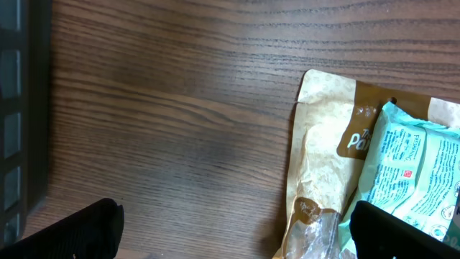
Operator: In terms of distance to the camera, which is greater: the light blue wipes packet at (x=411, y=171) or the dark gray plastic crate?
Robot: the light blue wipes packet
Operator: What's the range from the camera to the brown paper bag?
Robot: about 18.7 centimeters
